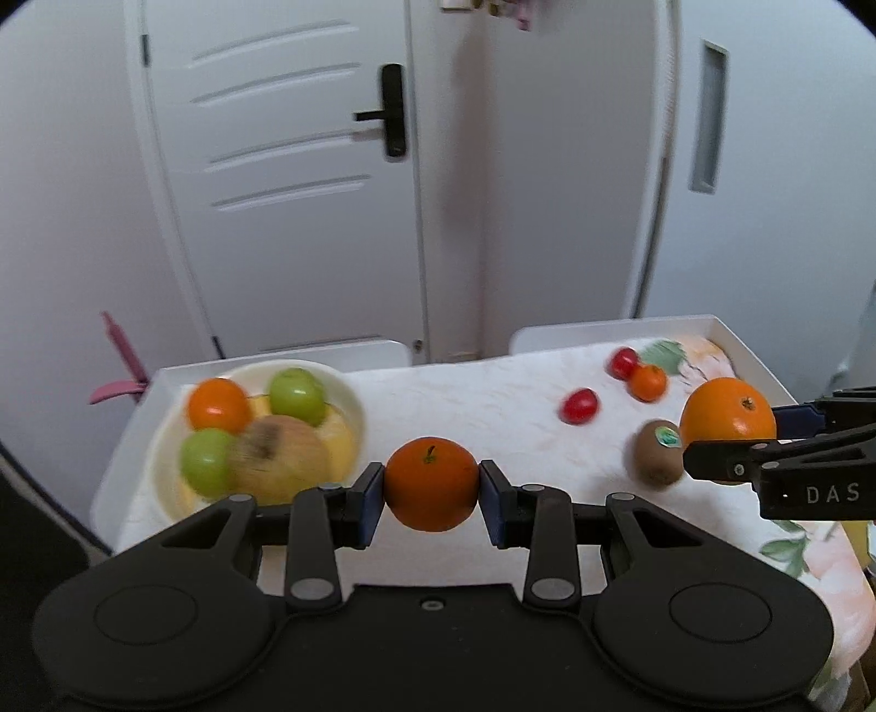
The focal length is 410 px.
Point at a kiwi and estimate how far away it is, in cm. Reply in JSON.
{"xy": [656, 453], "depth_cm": 27.7}
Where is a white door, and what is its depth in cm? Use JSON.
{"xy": [285, 165], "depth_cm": 100.3}
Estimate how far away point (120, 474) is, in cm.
27.2
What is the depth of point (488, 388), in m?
0.39
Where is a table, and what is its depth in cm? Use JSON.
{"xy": [482, 400], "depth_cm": 37.6}
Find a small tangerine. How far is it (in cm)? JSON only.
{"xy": [431, 485], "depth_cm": 13.3}
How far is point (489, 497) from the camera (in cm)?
12.1
